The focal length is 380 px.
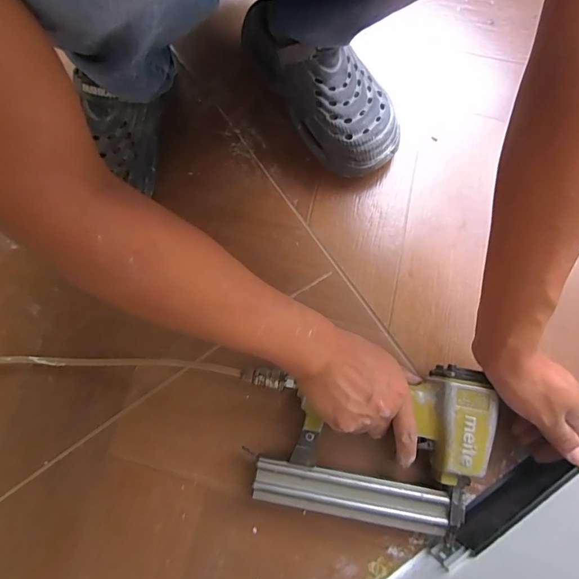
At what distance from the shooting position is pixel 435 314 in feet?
1.54

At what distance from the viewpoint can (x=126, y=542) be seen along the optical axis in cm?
40.4

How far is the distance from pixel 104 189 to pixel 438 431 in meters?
0.37

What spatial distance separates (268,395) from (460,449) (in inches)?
8.21

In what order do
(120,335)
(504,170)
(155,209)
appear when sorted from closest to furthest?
(155,209) → (504,170) → (120,335)

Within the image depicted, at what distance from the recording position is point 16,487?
0.42 metres

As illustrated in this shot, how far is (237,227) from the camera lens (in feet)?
1.64

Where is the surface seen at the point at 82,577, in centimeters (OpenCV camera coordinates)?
(-21.9, 30.4, 39.6)

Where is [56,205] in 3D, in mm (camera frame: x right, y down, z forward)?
(-126, -46, 204)

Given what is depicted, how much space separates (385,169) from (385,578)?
0.48 metres

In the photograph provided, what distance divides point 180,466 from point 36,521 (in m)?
0.17

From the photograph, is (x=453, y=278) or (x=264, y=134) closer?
(x=453, y=278)

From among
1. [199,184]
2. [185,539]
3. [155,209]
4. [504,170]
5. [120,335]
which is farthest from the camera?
[199,184]

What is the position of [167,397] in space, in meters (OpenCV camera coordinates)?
(-0.143, 0.127, 0.444)

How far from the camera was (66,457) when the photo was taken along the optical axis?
1.401 feet

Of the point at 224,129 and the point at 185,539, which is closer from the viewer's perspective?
the point at 185,539

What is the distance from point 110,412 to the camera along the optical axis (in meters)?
0.44

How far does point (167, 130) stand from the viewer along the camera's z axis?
0.54 m

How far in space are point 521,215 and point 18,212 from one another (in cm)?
36.3

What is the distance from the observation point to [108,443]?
1.417 feet

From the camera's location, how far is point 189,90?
563 millimetres

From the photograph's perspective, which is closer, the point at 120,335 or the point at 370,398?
the point at 370,398

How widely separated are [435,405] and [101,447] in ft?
1.22
